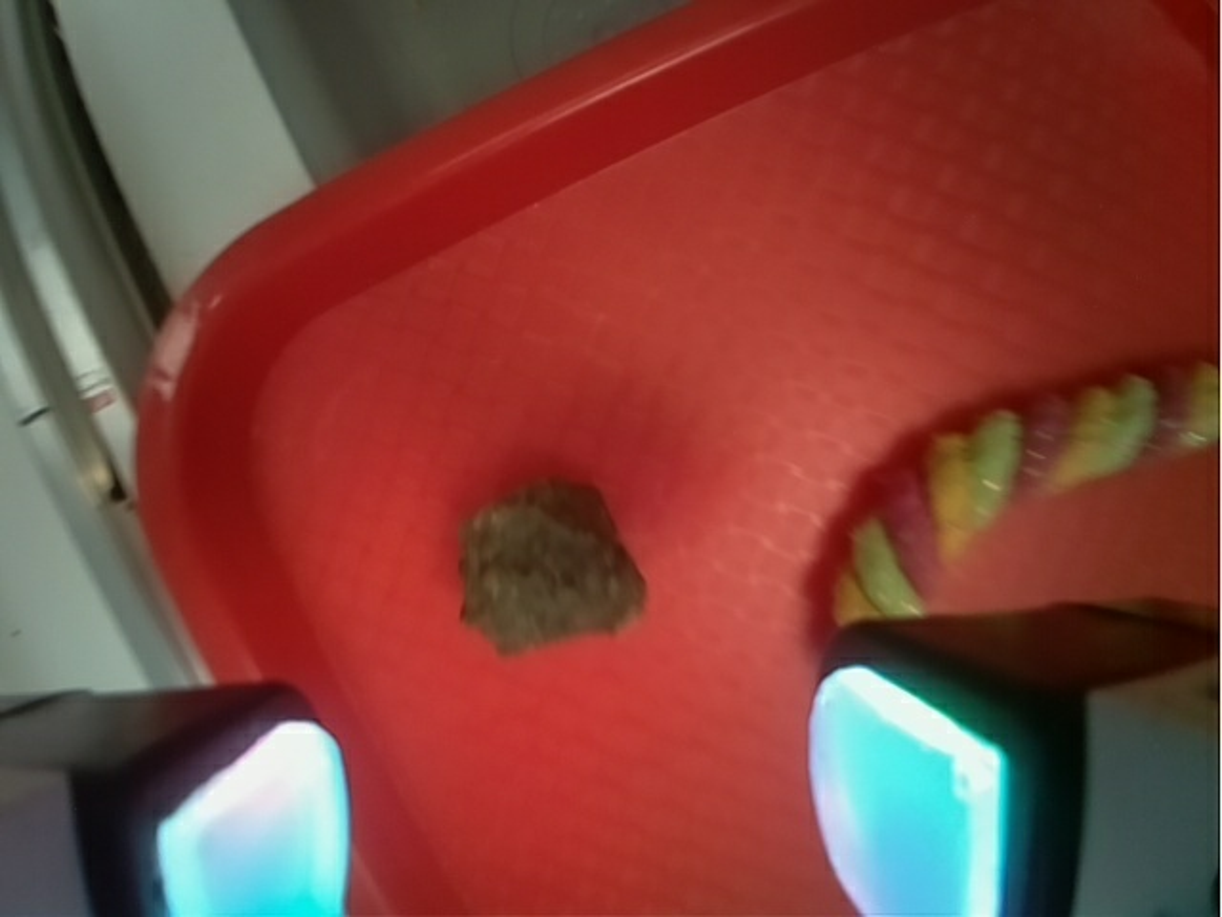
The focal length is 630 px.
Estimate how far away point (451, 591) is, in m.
0.140
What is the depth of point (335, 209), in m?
0.119
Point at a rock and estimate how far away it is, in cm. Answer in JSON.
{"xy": [550, 566], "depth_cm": 11.2}
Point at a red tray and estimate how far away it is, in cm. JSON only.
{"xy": [802, 251], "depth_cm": 12.9}
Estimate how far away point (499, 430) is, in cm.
13.6
